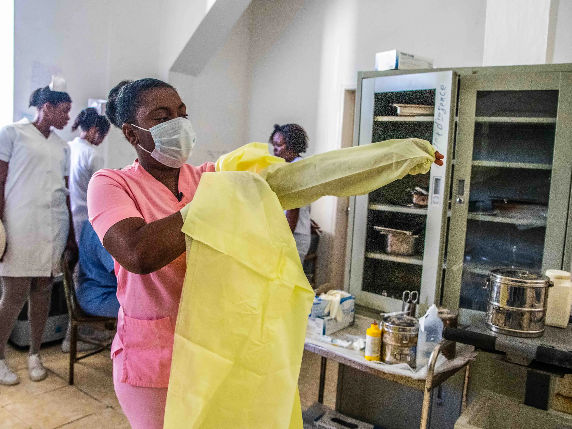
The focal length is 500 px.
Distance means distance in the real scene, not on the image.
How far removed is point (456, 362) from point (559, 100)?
1.21 meters

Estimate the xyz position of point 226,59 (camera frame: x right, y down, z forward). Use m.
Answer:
(-0.57, -1.49, 4.75)

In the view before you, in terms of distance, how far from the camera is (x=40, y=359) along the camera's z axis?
10.5ft

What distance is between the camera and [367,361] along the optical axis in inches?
74.1

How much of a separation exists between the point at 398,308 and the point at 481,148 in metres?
0.87

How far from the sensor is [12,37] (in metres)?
3.26

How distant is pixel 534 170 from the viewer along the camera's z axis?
235cm

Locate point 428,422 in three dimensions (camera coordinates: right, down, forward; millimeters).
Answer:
(664, 968, 2314)

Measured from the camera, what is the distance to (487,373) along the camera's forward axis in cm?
225

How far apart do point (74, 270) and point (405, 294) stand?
2.17 m

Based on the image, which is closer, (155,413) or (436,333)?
(155,413)

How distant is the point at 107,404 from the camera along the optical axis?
9.17 feet

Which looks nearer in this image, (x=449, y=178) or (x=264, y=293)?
(x=264, y=293)

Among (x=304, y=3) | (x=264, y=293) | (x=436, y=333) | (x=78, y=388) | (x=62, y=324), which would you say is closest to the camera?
(x=264, y=293)

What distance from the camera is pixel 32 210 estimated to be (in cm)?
294

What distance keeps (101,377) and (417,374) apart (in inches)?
85.6

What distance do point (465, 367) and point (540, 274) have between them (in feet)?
1.65

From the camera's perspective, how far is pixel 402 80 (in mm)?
2401

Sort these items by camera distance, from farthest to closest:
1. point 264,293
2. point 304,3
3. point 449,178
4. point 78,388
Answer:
point 304,3 > point 78,388 > point 449,178 > point 264,293

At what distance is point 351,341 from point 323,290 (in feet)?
1.23

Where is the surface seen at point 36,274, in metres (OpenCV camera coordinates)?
(-1.50, 0.36, 2.96)

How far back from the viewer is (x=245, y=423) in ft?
3.01

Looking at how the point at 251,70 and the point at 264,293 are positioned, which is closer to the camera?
the point at 264,293
